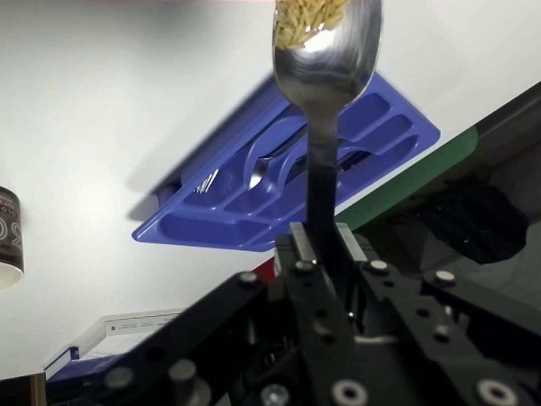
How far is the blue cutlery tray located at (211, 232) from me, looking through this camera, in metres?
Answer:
0.586 m
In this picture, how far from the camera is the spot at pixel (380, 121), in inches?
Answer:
17.4 in
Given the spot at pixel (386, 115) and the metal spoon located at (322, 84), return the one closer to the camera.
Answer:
The metal spoon located at (322, 84)
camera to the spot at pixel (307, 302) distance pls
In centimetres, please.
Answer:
10.2 cm
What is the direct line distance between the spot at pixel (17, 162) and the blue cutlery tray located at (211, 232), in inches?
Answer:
11.2 in
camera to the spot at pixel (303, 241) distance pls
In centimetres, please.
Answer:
14.5 cm
